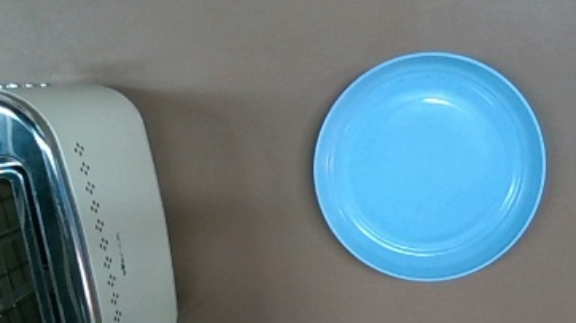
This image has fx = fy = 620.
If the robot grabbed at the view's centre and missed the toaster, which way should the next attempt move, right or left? left
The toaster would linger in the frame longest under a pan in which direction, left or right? left
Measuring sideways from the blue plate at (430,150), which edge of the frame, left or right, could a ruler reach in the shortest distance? right
